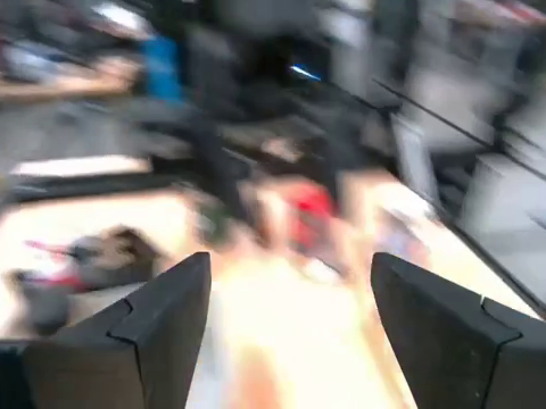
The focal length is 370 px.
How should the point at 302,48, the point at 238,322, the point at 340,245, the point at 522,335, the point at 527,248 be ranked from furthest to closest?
the point at 527,248 → the point at 340,245 → the point at 238,322 → the point at 302,48 → the point at 522,335

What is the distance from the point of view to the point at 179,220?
0.60 m

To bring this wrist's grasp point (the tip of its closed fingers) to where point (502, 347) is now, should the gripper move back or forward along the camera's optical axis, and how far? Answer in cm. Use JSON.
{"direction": "back", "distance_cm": 5.1}

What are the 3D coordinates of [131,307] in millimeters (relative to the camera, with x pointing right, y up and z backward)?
(-28, -20, -70)

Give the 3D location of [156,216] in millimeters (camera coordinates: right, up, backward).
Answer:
(-198, -20, -616)

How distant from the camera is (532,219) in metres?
2.04

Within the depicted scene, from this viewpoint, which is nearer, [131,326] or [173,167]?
[131,326]

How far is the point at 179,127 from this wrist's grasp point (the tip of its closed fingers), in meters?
0.15

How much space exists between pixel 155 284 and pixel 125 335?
22mm

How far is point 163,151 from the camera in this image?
0.24 meters

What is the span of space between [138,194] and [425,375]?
66.5 cm

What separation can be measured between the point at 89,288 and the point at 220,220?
0.19 metres

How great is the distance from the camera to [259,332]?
1.335 feet

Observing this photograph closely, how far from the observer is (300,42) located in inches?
9.28

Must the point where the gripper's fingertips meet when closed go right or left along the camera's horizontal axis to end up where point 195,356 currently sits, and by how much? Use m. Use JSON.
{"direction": "left", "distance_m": 0.026}

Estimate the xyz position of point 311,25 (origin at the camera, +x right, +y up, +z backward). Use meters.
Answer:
(0.023, 0.111, -0.229)

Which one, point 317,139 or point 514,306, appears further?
point 514,306

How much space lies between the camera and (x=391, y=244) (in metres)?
0.46

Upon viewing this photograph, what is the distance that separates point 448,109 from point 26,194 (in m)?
3.36

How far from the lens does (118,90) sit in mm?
1805

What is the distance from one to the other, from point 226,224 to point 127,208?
220 millimetres

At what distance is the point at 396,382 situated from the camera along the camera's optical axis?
355 millimetres

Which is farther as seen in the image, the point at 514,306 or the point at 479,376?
the point at 514,306

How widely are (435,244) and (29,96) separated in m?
1.88

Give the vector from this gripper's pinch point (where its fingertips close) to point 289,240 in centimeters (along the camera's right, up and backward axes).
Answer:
(1.8, -3.4, -44.5)

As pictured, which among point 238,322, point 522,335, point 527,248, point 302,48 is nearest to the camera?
point 522,335

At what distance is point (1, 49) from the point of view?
2530 mm
